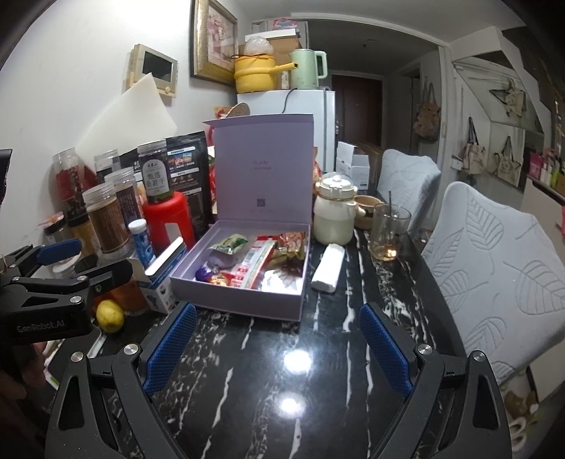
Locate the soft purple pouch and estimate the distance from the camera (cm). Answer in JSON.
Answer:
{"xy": [221, 260], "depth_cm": 42.7}

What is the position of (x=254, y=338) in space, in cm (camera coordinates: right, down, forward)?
(-3.5, 14.4, 29.6)

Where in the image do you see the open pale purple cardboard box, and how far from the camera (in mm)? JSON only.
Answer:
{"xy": [243, 304], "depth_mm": 322}

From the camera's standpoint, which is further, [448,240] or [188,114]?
[188,114]

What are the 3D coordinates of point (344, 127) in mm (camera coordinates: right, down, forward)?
(1179, -2010, 3369)

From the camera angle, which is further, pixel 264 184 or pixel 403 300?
pixel 264 184

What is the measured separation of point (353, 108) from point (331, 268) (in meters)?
3.832

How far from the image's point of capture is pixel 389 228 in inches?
15.88

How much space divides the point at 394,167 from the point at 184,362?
95.2 cm

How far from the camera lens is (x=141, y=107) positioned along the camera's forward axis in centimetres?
43.9

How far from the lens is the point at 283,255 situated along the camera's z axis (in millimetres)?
398

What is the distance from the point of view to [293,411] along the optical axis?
19.8 centimetres

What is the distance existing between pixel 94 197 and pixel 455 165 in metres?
2.268

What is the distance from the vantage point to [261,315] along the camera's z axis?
12.93 inches

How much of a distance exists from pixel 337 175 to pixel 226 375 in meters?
0.437

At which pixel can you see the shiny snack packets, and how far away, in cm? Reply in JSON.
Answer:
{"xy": [259, 261], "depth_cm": 38.5}

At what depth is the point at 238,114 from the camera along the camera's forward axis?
672 mm

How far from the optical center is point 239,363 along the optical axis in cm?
25.9

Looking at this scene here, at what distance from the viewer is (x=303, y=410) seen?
7.85 inches
